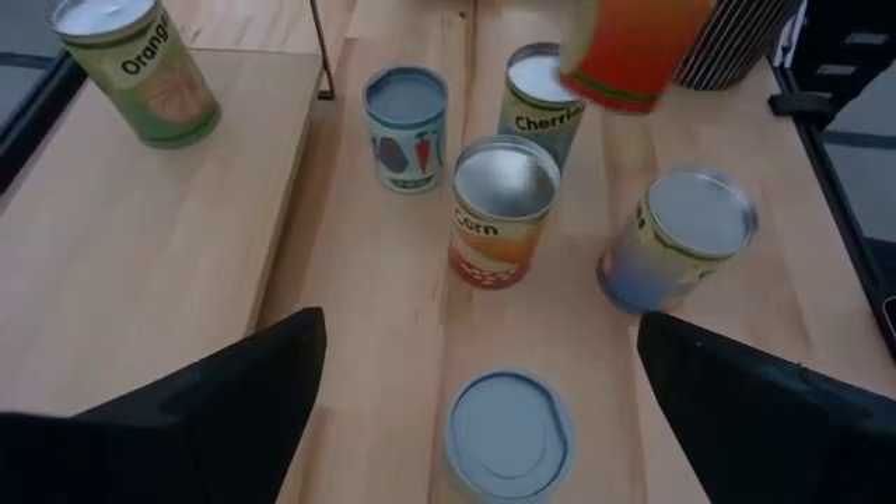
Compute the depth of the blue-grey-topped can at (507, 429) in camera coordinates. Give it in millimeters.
approximately 236 mm
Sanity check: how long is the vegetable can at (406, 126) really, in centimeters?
approximately 10.1 cm
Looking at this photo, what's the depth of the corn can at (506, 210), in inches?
approximately 11.0 in
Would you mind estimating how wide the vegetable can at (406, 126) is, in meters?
approximately 0.057 m
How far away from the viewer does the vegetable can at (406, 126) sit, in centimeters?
approximately 33.2 cm
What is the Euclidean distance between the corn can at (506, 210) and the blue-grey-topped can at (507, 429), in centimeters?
approximately 12.6 cm
